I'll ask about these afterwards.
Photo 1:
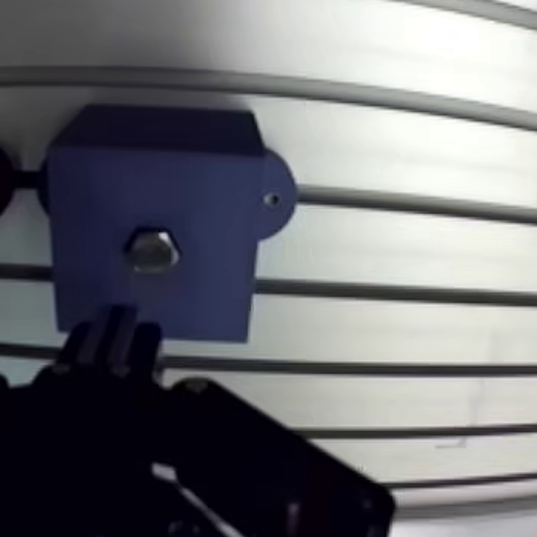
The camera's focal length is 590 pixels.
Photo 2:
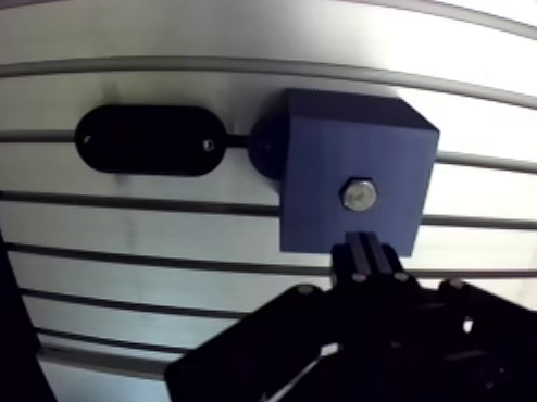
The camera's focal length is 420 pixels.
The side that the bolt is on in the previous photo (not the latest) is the left.
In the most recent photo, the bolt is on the right.
